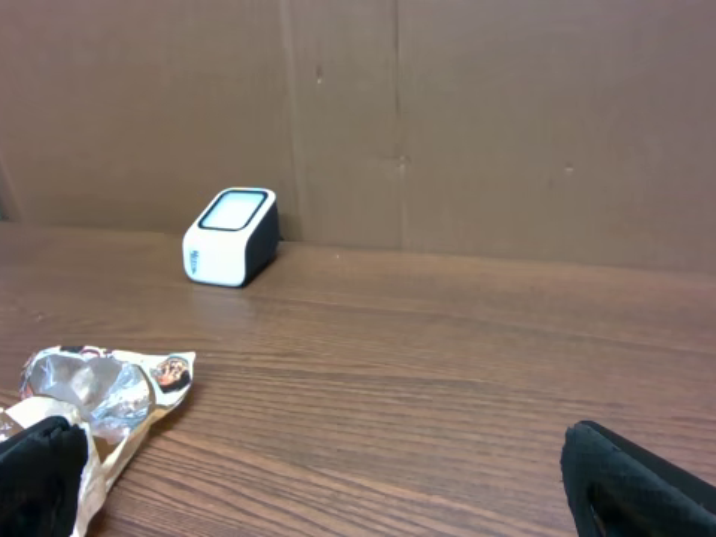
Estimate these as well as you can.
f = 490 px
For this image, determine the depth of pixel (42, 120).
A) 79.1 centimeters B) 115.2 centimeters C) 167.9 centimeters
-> A
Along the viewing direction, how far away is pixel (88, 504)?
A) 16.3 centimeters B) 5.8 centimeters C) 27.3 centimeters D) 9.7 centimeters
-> C
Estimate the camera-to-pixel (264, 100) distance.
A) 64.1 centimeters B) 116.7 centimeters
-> A
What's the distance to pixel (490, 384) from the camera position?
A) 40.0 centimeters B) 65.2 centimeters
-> A
